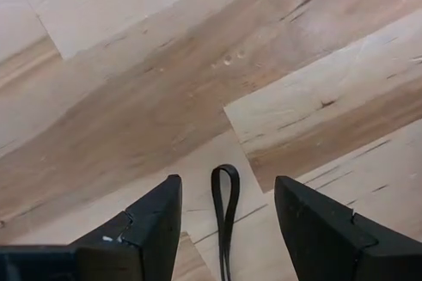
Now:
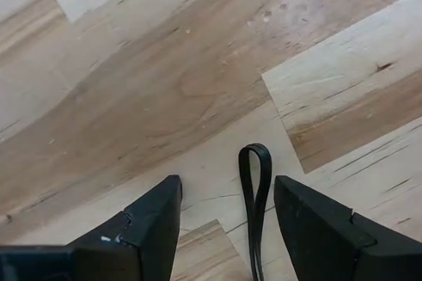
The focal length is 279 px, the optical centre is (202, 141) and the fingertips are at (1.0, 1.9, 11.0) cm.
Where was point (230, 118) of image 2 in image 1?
[197, 142]
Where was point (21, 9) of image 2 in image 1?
[25, 48]
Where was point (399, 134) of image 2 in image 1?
[344, 161]
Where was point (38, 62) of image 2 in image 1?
[36, 91]
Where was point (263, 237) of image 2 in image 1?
[231, 247]
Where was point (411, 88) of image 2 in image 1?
[352, 121]
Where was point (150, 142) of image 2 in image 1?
[128, 161]
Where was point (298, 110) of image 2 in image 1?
[256, 138]
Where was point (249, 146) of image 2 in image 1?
[221, 166]
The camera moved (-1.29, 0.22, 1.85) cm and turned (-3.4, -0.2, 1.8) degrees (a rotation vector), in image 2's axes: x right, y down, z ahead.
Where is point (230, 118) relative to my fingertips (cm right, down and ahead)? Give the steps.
Same point in image 1: (197, 142)
Lens distortion: small
Corrected for the turn = (197, 142) rotated by (3.4, 0.2, -1.8) degrees = (198, 126)
Shift in x = 198 − 230 = -32 px
Pixels from centre = 198 − 202 = -4 px
Depth = (focal length × move right − pixels from centre × move ahead) ÷ shift = (279 × (-1.29) − (-4) × 1.85) ÷ (-32) = (-359.91 − (-7.4)) ÷ (-32) = -352.51 ÷ (-32) = 11.0 cm
Right of the camera = (x − centre x) × depth ÷ focal length = (230 − 202) × 11.0 ÷ 279 = 1.1 cm
Down from the camera = (y − centre y) × depth ÷ focal length = (118 − 141) × 11.0 ÷ 279 = -0.9 cm
Offset = (right, down, depth) − fingertips = (1.1, -0.9, 11.0) − (1.0, 1.9, 11.0) = (0.1, -2.8, 0.0) cm
Is that point where the fingertips would close? no
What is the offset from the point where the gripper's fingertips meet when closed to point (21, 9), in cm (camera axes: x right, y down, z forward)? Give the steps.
Same point in image 1: (25, 48)
Lens distortion: small
Corrected for the turn = (25, 48) rotated by (3.4, 0.2, -1.8) degrees = (19, 35)
Shift in y = 35 − 9 = 26 px
Pixels from centre = 35 − 141 = -106 px
Depth = (focal length × move down − pixels from centre × move ahead) ÷ shift = (279 × 0.22 − (-106) × 1.85) ÷ 26 = (61.38 − (-196.1)) ÷ 26 = 257.48 ÷ 26 = 9.9 cm
Right of the camera ≈ -6.5 cm
Down from the camera ≈ -4.8 cm
Offset = (right, down, depth) − fingertips = (-6.5, -4.8, 9.9) − (1.0, 1.9, 11.0) = (-7.5, -6.7, -1.1) cm
Is that point where the fingertips would close? no
